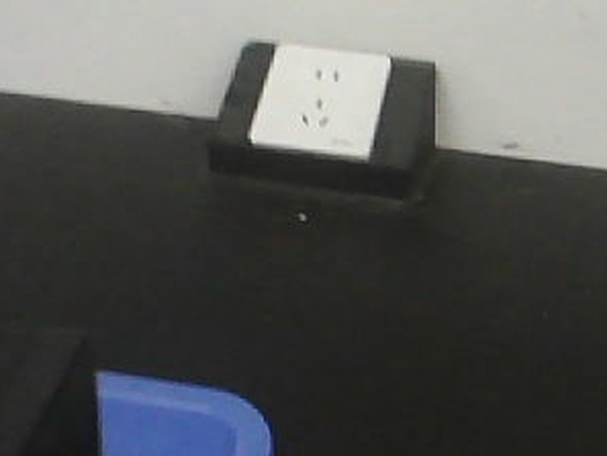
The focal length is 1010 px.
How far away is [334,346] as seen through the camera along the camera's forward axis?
54.4 cm

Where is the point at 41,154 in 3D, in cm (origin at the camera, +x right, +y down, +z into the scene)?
(-18.6, -5.4, 74.7)

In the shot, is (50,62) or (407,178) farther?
(50,62)

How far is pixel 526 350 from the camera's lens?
537mm

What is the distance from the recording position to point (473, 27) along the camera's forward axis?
70.1 cm

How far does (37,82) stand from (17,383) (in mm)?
766

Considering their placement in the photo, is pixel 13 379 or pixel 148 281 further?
pixel 148 281

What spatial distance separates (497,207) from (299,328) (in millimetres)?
186

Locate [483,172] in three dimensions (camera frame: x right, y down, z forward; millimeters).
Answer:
(129, -39, 715)

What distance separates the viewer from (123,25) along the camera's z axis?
78.5 cm

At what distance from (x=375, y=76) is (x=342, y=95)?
0.03 metres

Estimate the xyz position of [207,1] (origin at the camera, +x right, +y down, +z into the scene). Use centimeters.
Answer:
(-7.2, -17.0, 75.4)

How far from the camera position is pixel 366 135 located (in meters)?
0.69

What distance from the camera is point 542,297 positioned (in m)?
0.58

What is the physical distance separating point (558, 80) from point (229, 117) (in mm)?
235

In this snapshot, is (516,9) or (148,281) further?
(516,9)

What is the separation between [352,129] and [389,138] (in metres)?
0.03

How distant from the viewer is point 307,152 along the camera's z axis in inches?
27.18

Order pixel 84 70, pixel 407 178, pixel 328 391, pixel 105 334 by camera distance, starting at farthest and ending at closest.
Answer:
1. pixel 84 70
2. pixel 407 178
3. pixel 105 334
4. pixel 328 391

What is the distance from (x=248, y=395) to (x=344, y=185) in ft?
0.71

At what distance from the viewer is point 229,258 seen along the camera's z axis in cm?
62.1

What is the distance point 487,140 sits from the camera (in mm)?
740

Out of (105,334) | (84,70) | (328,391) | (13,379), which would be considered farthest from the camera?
(84,70)
